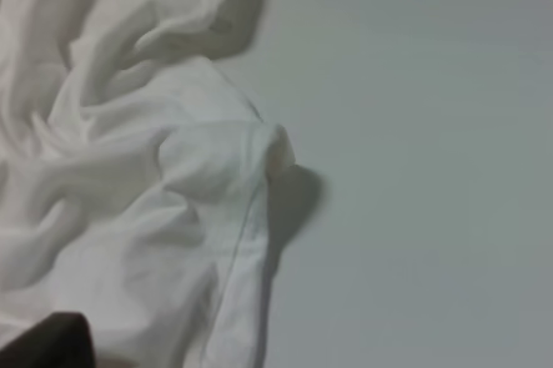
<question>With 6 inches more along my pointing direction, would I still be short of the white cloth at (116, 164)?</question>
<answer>yes</answer>
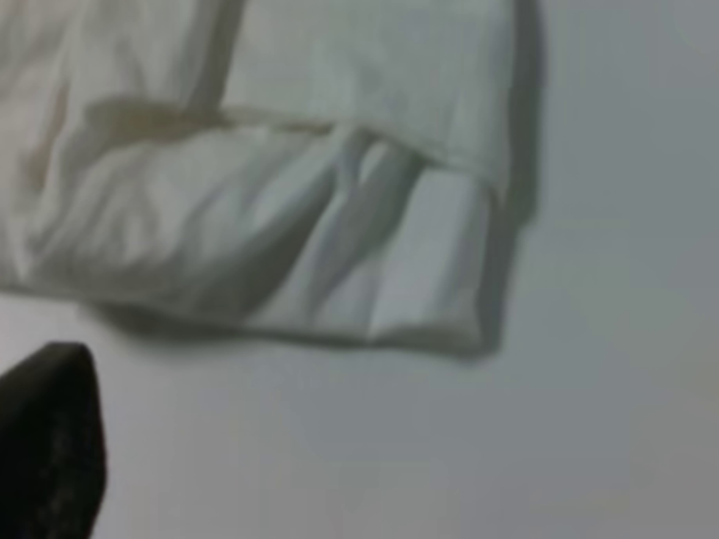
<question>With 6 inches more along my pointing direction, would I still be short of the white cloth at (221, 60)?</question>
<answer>yes</answer>
